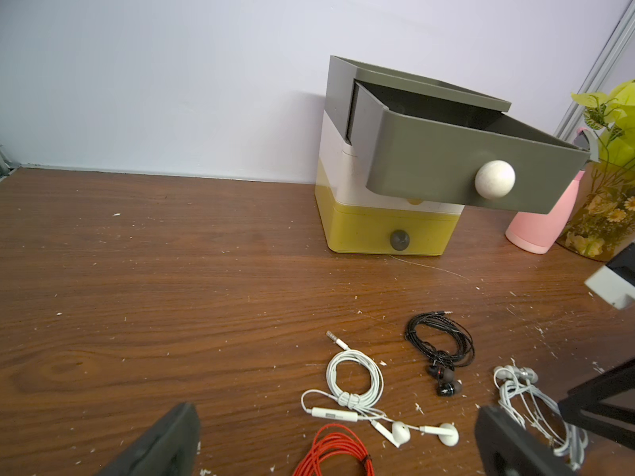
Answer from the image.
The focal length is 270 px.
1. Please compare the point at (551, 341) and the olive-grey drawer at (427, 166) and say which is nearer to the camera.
olive-grey drawer at (427, 166)
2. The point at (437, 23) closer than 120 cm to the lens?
yes
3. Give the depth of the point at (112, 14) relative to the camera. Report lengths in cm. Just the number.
44.0
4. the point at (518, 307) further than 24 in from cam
no
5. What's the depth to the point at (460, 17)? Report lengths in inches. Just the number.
20.0
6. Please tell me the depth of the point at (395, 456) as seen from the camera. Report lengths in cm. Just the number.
19.2
